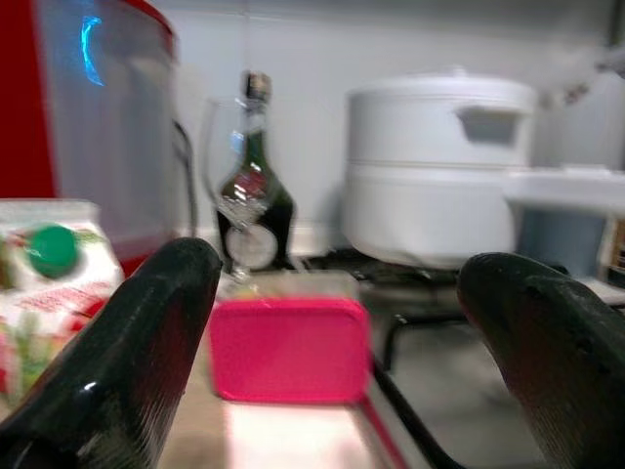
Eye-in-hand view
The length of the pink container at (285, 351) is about 3.6 in.
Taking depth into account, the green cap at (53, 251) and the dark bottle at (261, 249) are 9.7 in apart.
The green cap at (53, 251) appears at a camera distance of 9.3 in.
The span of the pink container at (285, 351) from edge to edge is 2.5 in.
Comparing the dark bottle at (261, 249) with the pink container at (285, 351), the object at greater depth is the dark bottle.
